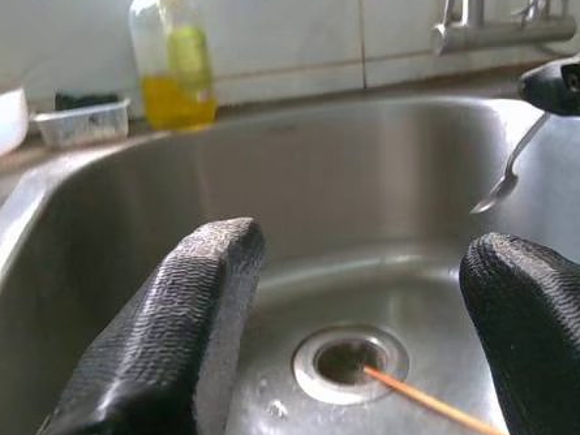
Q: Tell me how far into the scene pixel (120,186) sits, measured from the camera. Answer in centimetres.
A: 46.4 centimetres from the camera.
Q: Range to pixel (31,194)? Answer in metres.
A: That's 0.375 metres.
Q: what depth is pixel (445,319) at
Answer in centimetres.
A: Its depth is about 52.4 centimetres.
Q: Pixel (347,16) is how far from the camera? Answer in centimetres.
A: Pixel (347,16) sits about 58.2 centimetres away.
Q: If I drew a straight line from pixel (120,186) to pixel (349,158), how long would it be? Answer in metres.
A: ~0.236 metres
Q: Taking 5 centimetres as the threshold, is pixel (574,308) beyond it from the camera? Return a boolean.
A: true
